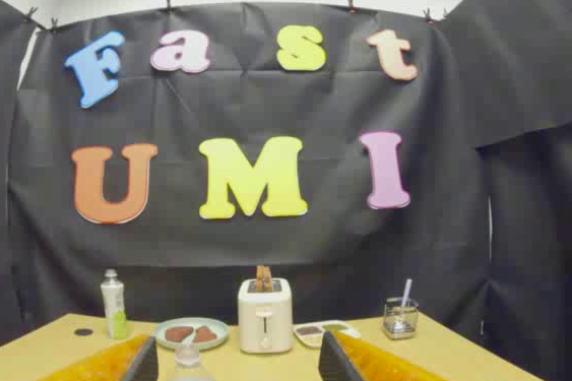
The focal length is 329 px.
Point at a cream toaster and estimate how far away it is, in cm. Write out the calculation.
Position in the image: (264, 314)
Endpoints: (237, 317), (291, 314)
Size in pixels = sqrt((291 - 237)^2 + (317 - 314)^2) = 54 px
True size: about 12.1 cm
Distance = focal length * true size / size in pixels = 329 * 12.1 / 54 = 73.7 cm
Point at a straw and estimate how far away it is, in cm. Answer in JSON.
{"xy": [407, 292], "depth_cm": 75.2}
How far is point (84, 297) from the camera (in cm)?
100.9
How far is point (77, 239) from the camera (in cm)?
102.2
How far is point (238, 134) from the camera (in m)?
1.077
